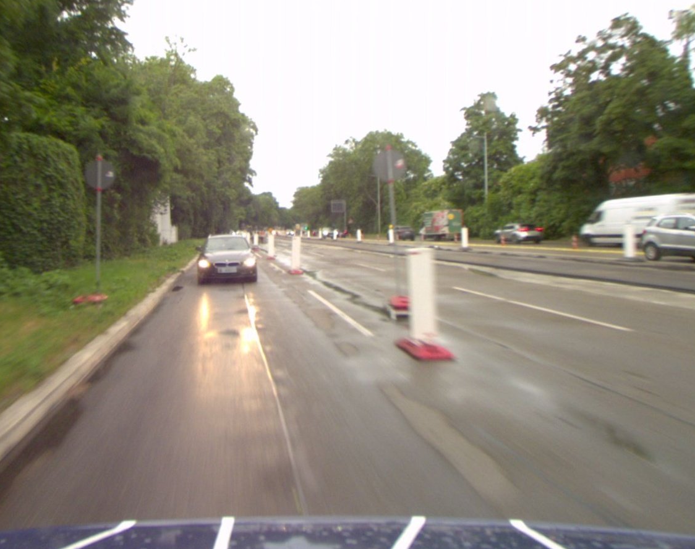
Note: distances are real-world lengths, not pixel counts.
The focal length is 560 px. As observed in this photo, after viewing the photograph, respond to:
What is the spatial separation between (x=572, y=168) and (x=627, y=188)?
7317 millimetres

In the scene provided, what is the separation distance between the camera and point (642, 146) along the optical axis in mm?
40977

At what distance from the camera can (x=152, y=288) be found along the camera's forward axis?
13.8 meters

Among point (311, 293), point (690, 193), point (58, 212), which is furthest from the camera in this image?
point (690, 193)

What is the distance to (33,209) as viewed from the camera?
50.0ft

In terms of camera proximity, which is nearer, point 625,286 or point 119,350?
point 119,350

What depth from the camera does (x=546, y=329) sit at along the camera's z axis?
9.54 meters

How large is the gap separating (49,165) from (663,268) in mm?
18590

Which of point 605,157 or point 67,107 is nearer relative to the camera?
point 67,107

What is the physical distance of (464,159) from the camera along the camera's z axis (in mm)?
57821

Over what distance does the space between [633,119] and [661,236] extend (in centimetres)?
1652

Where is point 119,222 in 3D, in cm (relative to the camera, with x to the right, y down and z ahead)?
(-926, -207, 2118)

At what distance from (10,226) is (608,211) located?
30.0m

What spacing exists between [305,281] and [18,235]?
873 cm

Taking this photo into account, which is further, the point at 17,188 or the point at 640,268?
the point at 640,268

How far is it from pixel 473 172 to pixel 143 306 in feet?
167

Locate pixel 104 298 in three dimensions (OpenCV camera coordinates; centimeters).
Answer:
(-514, 54, 1107)

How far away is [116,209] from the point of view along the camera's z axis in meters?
20.8

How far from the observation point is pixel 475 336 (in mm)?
9077

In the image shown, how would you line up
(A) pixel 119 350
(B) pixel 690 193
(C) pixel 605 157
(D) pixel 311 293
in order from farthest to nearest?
(C) pixel 605 157, (B) pixel 690 193, (D) pixel 311 293, (A) pixel 119 350

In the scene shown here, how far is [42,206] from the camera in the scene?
51.2 ft

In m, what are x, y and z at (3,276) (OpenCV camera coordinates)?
(-8.56, 0.09, 12.52)

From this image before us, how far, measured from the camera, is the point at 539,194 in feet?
159
